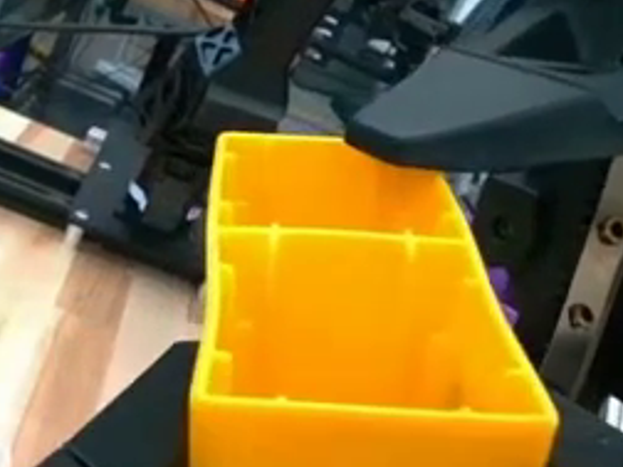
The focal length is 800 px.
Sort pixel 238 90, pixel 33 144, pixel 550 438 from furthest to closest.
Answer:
pixel 33 144 → pixel 238 90 → pixel 550 438

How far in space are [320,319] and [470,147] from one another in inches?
1.41

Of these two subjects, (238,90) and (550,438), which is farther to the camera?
(238,90)

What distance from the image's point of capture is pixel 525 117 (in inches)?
4.79

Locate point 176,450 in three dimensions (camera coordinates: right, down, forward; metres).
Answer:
(-0.013, 0.020, 0.074)

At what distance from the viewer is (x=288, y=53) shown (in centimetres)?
52.3

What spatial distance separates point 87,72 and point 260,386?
10.034 ft

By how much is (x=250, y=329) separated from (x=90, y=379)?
37.6 cm

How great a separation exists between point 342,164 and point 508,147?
25mm

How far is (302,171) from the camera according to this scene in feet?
0.39

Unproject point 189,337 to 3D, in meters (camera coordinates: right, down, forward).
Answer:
(-0.085, 0.071, 0.545)

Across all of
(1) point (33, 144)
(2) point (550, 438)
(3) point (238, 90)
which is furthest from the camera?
(1) point (33, 144)

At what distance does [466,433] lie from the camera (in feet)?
0.24

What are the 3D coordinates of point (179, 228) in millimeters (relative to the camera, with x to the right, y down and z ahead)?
(-102, -4, 605)

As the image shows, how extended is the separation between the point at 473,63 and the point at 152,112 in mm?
464

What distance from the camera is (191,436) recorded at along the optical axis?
7.2cm

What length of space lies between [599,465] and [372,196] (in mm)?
57

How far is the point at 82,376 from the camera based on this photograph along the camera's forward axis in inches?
17.74

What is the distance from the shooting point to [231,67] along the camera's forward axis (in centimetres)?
52.1

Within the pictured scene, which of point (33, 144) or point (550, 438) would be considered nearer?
point (550, 438)

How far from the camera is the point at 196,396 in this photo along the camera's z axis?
71mm

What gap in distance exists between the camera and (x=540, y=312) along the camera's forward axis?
0.19 m
